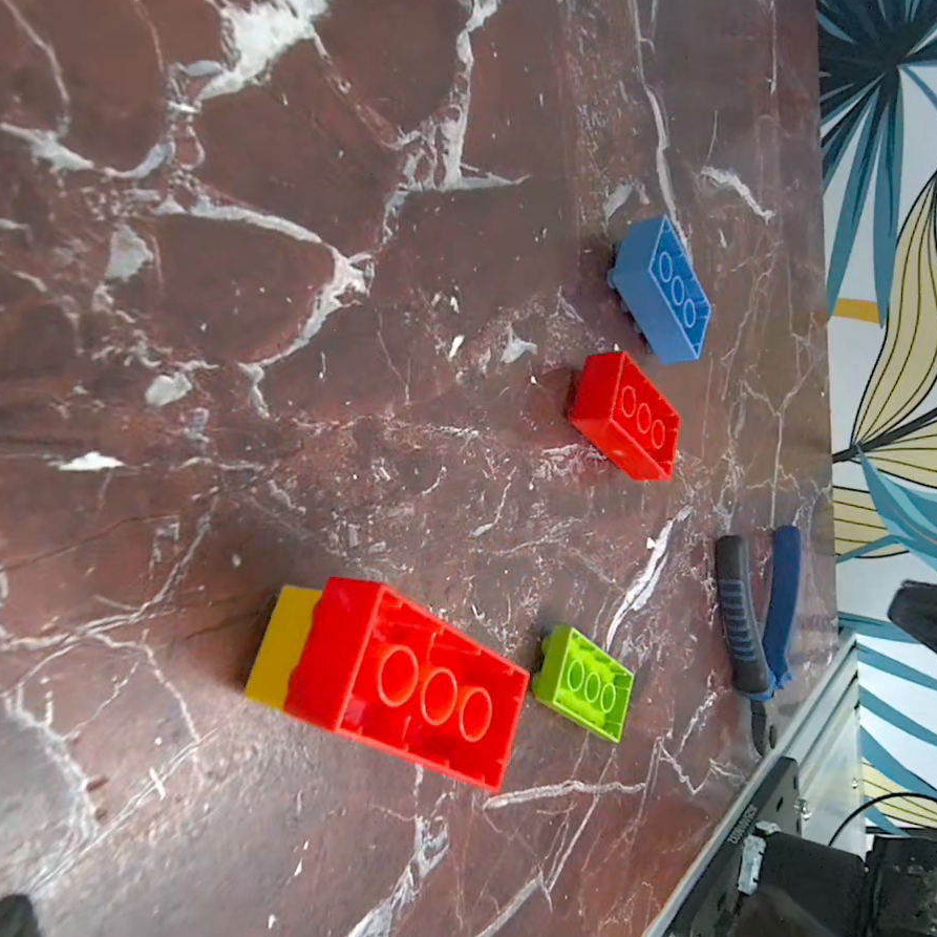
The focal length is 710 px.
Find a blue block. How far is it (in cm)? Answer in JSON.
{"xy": [658, 284], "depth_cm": 32.8}
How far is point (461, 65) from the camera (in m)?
0.26
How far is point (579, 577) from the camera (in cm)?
33.3
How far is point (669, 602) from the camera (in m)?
0.40
